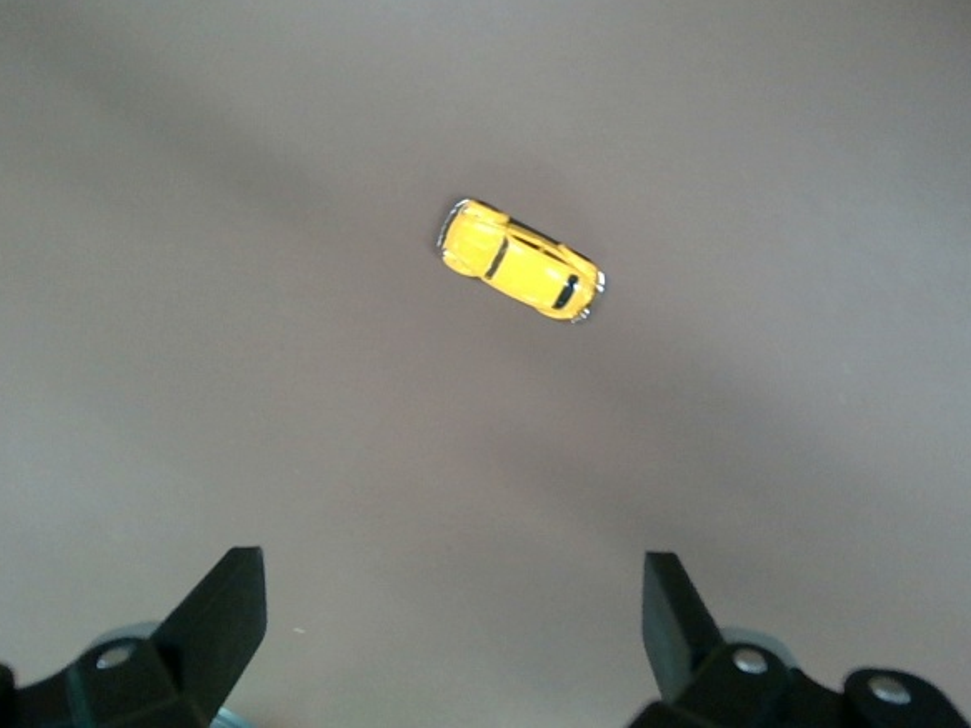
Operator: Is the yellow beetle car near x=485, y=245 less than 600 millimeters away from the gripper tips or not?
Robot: Yes.
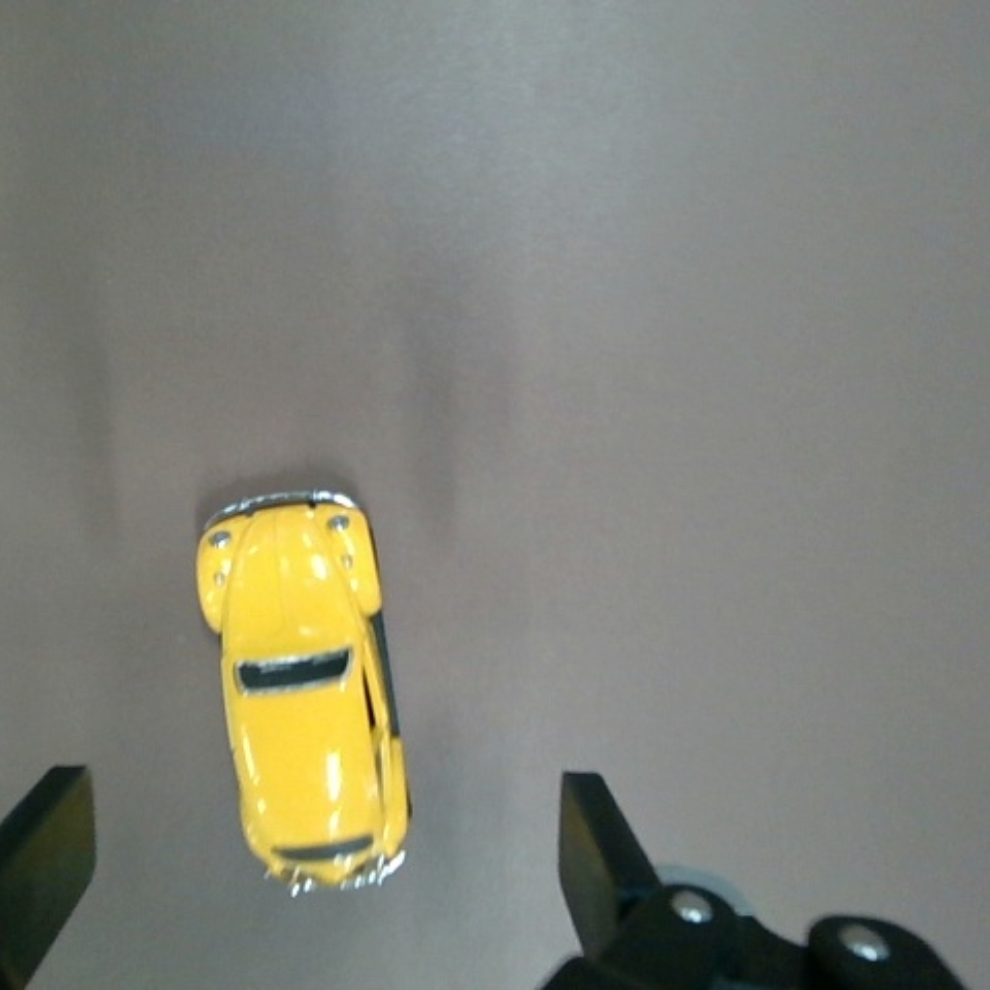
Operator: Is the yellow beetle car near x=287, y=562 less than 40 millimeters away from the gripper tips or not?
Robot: No.
